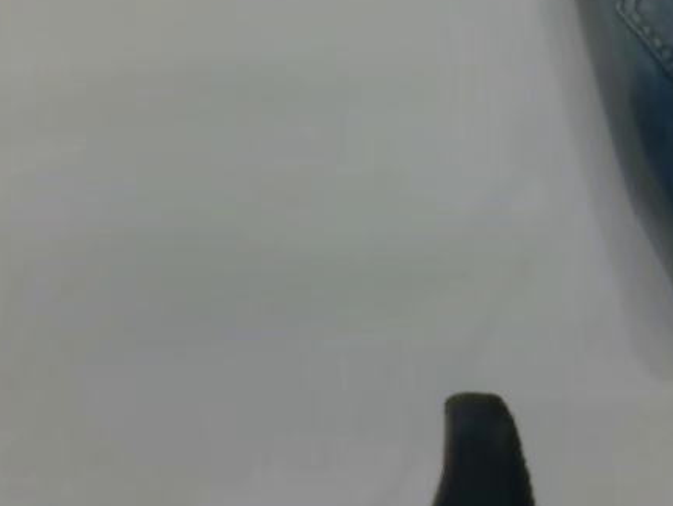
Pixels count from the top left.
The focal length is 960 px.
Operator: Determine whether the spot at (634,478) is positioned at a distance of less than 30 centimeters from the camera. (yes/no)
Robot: no
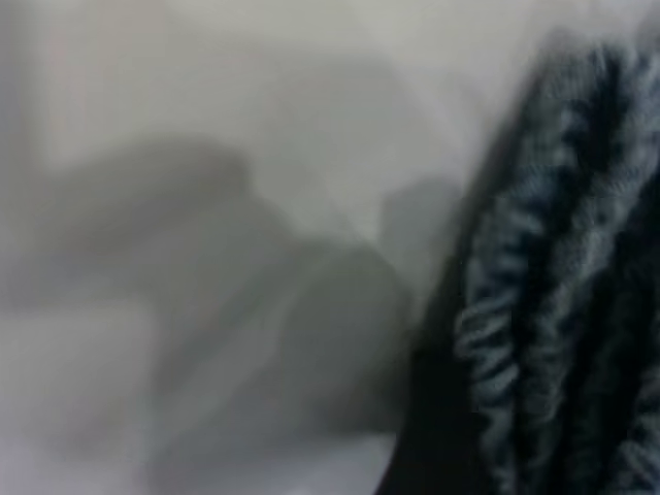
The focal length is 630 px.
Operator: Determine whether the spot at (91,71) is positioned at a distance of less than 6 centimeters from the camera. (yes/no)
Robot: no
